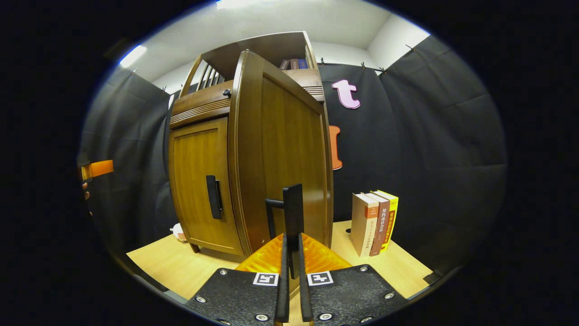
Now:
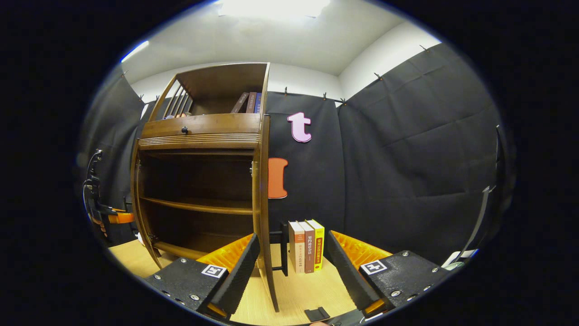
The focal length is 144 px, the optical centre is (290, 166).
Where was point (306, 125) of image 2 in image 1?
[352, 91]
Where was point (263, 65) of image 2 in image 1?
[299, 33]
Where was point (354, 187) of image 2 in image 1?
[410, 158]
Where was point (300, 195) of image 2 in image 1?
[356, 166]
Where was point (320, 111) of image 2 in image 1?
[363, 79]
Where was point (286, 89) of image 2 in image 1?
[322, 60]
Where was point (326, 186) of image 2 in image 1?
[382, 157]
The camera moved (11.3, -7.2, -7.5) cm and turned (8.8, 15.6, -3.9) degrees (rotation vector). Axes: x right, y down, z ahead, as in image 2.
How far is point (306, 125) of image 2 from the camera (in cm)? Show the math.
Same point in image 1: (352, 91)
Lens distortion: too large to triangulate
Depth ≈ 115.4 cm
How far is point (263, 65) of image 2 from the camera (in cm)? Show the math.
Same point in image 1: (299, 33)
Lens distortion: too large to triangulate
Depth ≈ 62.0 cm
